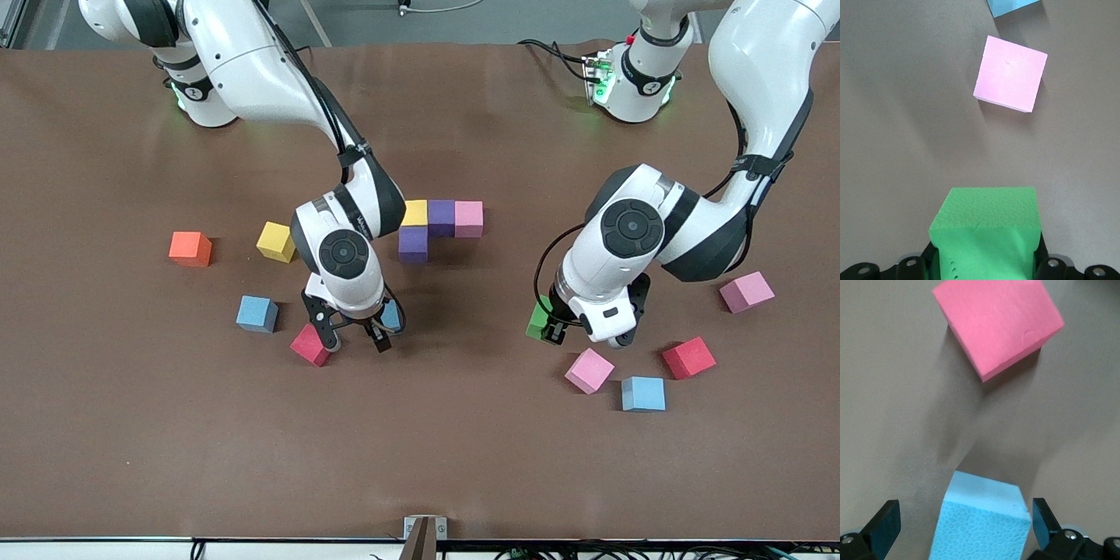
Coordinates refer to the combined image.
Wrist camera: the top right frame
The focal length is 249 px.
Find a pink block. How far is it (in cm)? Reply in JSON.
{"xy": [1010, 72], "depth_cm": 24.8}
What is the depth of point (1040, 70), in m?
0.25
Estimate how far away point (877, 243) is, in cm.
33.7
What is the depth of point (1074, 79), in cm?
30.9
